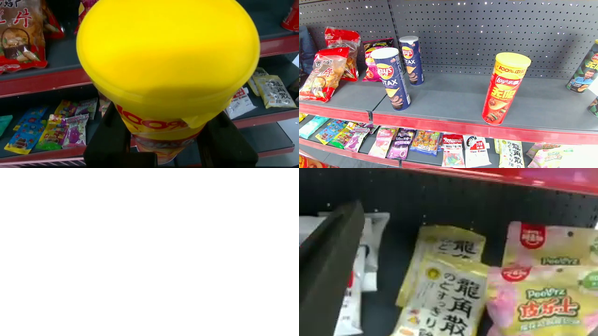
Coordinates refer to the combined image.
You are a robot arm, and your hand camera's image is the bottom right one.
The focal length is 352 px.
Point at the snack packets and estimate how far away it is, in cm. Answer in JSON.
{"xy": [448, 293], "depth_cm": 60.5}
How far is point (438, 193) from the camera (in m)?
0.687
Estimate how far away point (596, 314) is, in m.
0.483
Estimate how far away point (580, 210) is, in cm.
69.0
